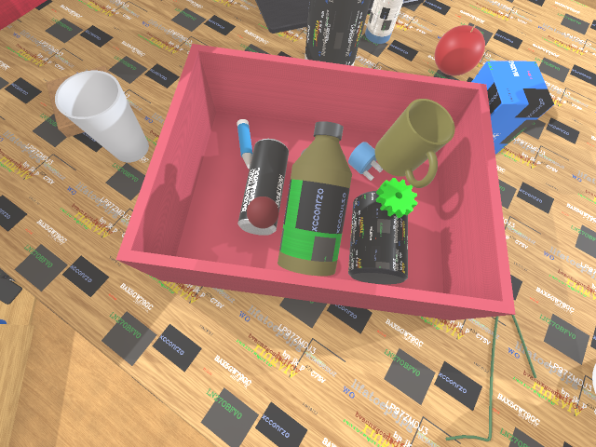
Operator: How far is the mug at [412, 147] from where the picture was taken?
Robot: Around 37.9 centimeters.
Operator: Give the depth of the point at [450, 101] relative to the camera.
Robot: Roughly 42.6 centimeters from the viewpoint.
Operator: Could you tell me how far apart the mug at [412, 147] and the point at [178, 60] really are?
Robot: Close to 45.0 centimeters.
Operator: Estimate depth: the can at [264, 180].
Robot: 40.9 centimeters.
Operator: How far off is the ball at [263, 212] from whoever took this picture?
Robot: It's roughly 35.2 centimeters from the lens.
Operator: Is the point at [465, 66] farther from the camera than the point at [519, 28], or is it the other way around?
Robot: Farther: the point at [519, 28]
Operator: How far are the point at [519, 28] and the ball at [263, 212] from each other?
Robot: Somewhere around 69.5 centimeters.
